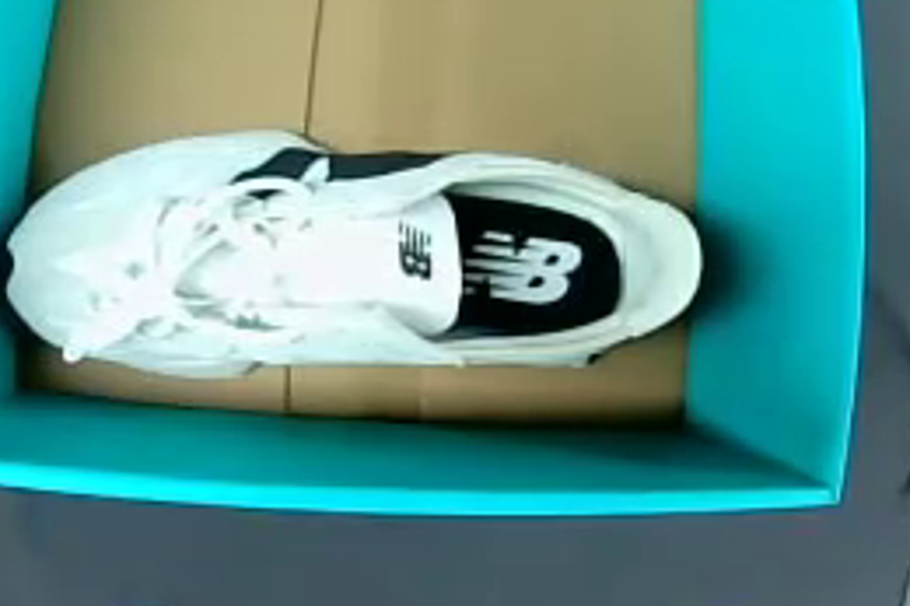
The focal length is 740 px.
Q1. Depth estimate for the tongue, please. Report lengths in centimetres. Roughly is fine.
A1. 27

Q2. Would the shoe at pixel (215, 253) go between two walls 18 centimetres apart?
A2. yes

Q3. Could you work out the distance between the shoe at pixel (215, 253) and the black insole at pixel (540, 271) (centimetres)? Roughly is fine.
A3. 14

